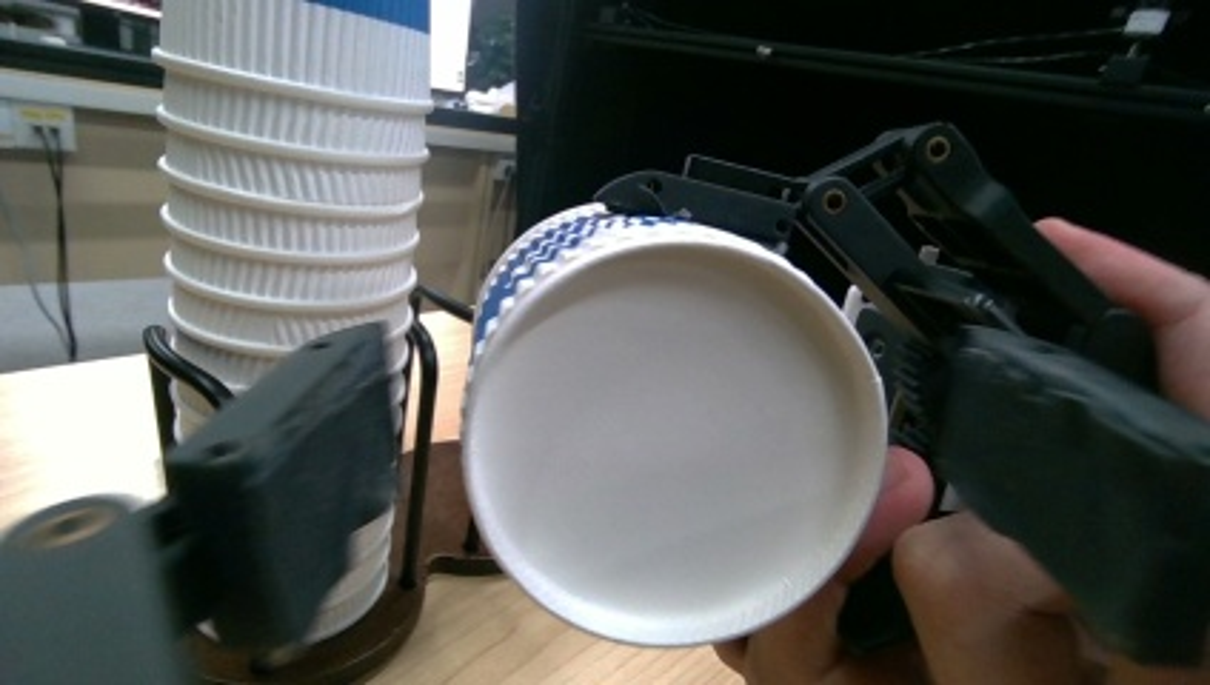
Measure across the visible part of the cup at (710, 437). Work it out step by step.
Real size ≈ 7.0 cm
Endpoints: (467, 405), (883, 460)
Size in the image = sqrt((883 - 467)^2 + (460 - 405)^2) = 420 px
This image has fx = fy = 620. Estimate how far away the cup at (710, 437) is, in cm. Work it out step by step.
Distance = focal length * real size / size in the image = 620 * 7.0 / 420 = 10.3 cm
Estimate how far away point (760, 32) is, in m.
1.080
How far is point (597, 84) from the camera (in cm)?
134.2
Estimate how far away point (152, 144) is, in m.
1.261
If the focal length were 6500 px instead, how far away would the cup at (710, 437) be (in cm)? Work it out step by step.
Distance = focal length * real size / size in the image = 6500 * 7.0 / 420 = 108.3 cm
